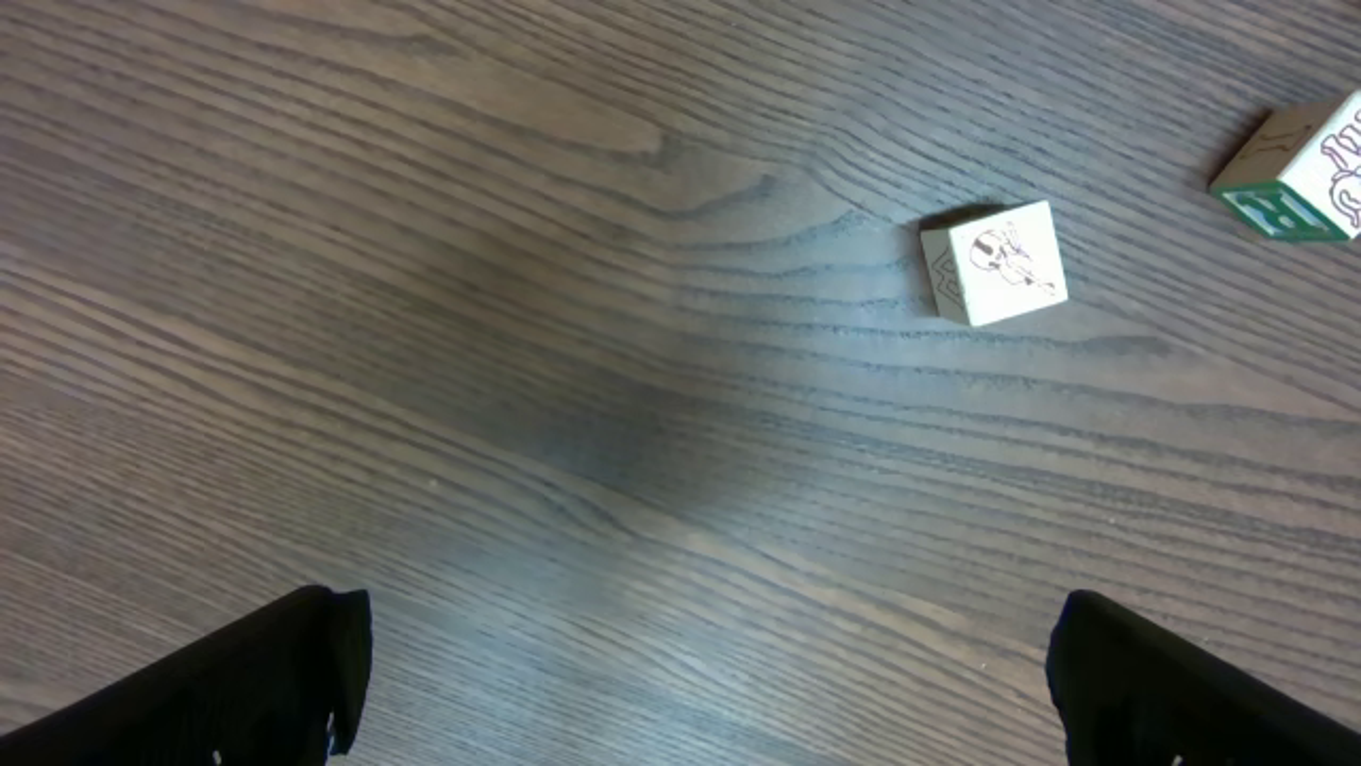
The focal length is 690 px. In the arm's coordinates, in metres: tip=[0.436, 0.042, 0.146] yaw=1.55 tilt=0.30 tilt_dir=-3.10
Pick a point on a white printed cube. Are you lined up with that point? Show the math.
White printed cube: at (994, 264)
Where the gripper would land: (688, 411)
Error right in the picture ≈ 0.090 m
Error up in the picture ≈ 0.052 m
Picture right, in the arm's axes = (cos(yaw), sin(yaw)) = (cos(1.55), sin(1.55)) = (0.021, 1.000)
Picture up, in the arm's axes = (-sin(yaw), cos(yaw)) = (-1.000, 0.021)
Move = error right * picture right + error up * picture up = 0.090 * (0.021, 1.000) + 0.052 * (-1.000, 0.021) = (-0.050, 0.091) m
Target = tip + move = (0.436, 0.042) + (-0.050, 0.091) = (0.386, 0.133) m
Distance to move = sqrt((-0.050)^2 + 0.091^2) = 0.104 m
Lined up (within 0.02 m)? 0.104 >= 0.02, so no
